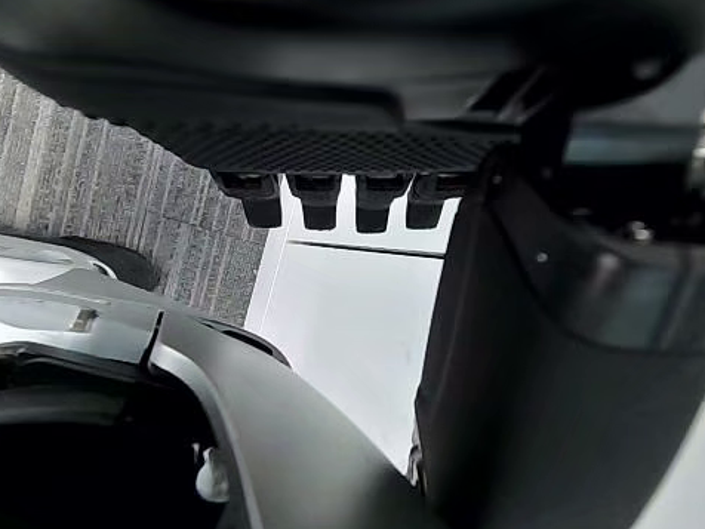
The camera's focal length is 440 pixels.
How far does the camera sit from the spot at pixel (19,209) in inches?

20.9 inches

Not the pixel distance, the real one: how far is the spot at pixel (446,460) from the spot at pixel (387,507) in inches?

0.5 inches

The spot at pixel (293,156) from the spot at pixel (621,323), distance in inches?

2.1 inches

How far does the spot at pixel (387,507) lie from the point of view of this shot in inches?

2.3 inches

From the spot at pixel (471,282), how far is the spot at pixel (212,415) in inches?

1.8 inches

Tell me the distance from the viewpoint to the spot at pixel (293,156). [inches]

3.0 inches

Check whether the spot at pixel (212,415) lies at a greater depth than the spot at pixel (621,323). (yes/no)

yes

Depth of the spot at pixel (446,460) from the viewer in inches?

2.6 inches

